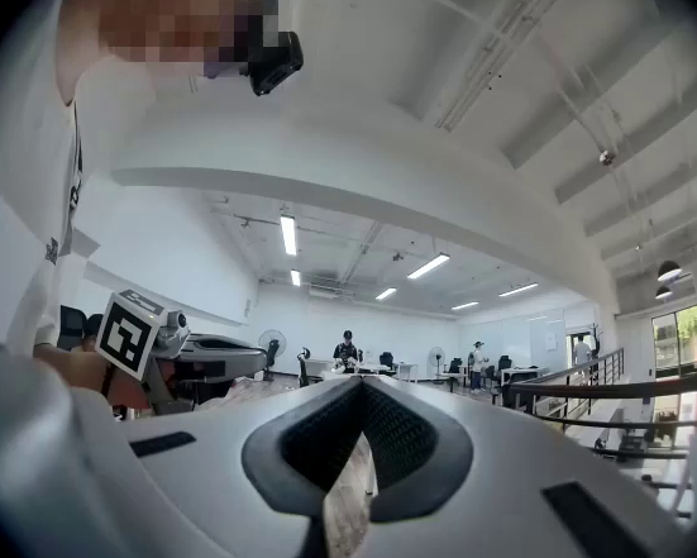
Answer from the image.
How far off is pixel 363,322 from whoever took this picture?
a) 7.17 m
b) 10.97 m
a
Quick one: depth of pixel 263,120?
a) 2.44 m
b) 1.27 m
b
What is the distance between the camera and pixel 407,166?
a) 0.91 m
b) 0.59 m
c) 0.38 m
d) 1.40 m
d
